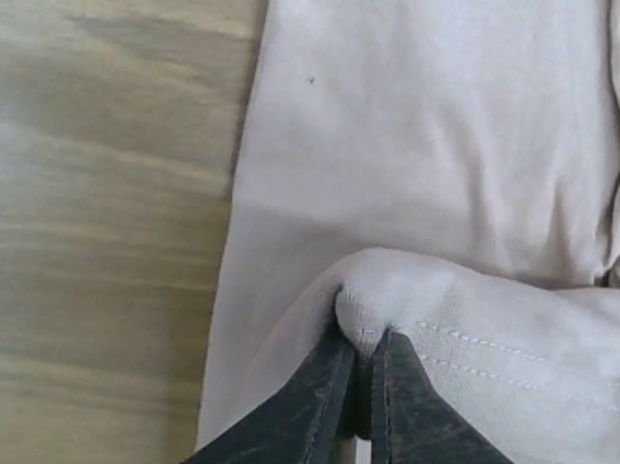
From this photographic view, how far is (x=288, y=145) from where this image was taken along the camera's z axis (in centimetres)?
19.6

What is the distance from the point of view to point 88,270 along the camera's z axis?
19.3 cm

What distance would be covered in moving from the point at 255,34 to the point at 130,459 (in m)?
0.120

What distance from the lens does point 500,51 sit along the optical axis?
20.4 centimetres

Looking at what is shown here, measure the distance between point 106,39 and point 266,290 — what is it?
74 mm

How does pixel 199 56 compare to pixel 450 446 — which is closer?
pixel 450 446

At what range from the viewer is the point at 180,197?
19.6 centimetres

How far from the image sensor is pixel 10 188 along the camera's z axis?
185 mm

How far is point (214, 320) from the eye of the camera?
0.660 ft

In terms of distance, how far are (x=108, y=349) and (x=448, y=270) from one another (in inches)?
3.67

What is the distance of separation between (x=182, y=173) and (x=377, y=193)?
0.052 metres

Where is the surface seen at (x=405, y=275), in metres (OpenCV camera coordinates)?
(0.020, 0.009, 0.153)

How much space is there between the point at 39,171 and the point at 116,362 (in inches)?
2.08

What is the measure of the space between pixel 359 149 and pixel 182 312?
0.213 ft

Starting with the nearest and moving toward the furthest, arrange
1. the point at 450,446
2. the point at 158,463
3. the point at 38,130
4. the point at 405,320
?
the point at 450,446 → the point at 405,320 → the point at 38,130 → the point at 158,463

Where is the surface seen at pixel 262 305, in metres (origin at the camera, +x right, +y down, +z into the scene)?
(-0.012, 0.020, 0.201)

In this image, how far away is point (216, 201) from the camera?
0.651 feet

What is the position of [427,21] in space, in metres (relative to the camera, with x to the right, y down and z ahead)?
(0.032, -0.057, 0.197)

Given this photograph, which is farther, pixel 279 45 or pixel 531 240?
pixel 531 240

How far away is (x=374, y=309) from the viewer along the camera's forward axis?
0.141 meters

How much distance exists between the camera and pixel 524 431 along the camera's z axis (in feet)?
0.608

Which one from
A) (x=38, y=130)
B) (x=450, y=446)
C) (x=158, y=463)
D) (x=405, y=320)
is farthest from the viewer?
(x=158, y=463)
